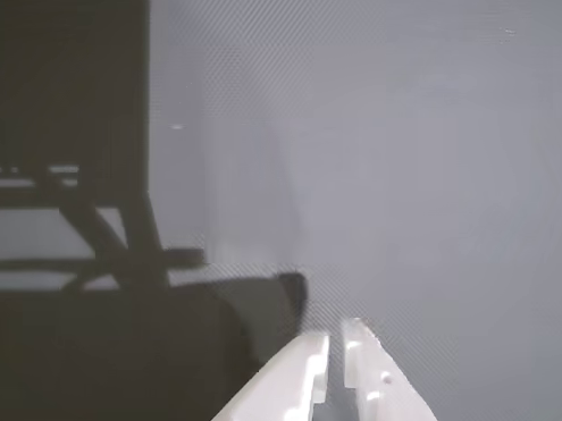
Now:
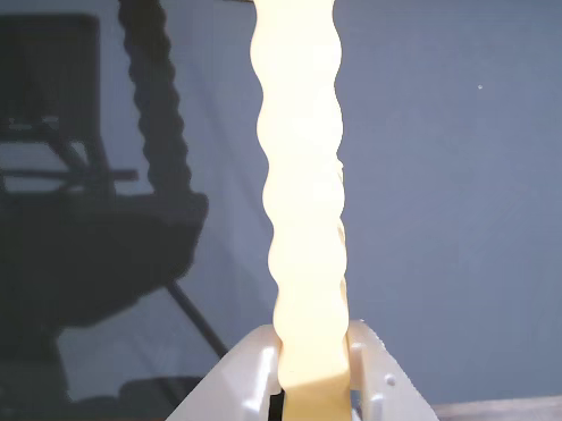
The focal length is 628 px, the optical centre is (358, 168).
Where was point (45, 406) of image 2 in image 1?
out of view
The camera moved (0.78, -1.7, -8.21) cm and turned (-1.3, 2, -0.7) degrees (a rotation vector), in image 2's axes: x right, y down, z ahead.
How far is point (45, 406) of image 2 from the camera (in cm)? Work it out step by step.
Match in image 1: out of view, so can't triangulate
Depth: about 23.2 cm
